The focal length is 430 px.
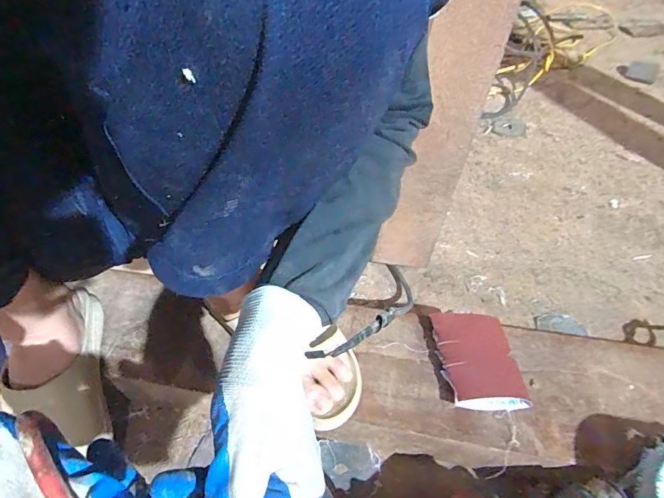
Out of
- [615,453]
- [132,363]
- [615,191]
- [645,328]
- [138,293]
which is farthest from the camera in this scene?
[615,191]

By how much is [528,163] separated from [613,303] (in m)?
0.321

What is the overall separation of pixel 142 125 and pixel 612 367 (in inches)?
19.28

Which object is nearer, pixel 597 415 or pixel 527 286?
pixel 597 415

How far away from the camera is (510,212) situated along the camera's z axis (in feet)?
2.411

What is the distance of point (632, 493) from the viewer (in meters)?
0.369

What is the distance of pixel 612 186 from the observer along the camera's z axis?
787mm

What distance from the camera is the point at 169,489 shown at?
194 mm

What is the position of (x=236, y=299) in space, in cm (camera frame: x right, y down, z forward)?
(-9.4, 4.9, 40.5)

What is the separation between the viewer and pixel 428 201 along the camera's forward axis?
22.20 inches

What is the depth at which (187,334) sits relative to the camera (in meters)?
0.470

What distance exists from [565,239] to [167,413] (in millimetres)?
618

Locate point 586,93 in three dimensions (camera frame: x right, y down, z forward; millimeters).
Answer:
(552, -336, 1034)

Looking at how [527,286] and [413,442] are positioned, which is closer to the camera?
[413,442]

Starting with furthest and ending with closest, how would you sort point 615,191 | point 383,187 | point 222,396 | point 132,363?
1. point 615,191
2. point 132,363
3. point 383,187
4. point 222,396

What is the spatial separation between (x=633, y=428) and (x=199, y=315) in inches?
17.48

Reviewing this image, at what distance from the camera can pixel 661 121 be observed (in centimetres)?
99.4

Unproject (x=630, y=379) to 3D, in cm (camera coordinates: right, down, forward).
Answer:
(29.3, 13.1, 44.9)

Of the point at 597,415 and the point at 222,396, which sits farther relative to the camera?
the point at 597,415

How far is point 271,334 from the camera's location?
9.09 inches

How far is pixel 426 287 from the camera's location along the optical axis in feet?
2.002

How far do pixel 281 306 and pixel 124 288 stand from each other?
0.362m

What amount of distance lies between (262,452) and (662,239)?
0.725 m
